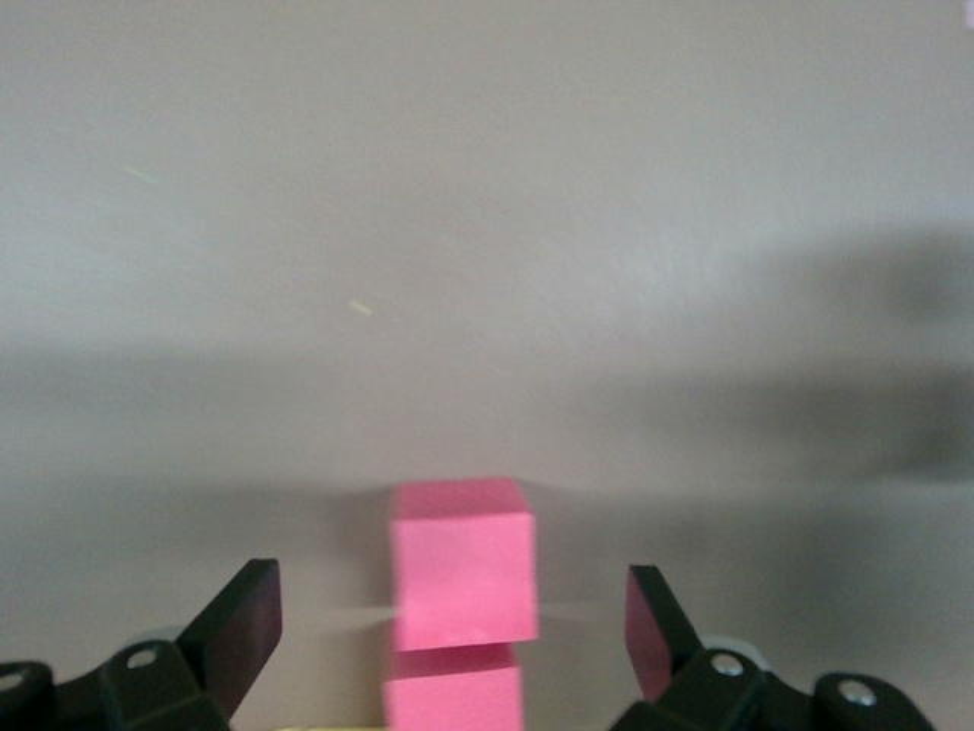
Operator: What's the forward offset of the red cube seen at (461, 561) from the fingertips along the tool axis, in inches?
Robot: 3 inches
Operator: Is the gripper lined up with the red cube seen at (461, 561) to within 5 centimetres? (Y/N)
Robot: Y
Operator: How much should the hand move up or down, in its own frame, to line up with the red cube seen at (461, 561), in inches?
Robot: 1 inch down
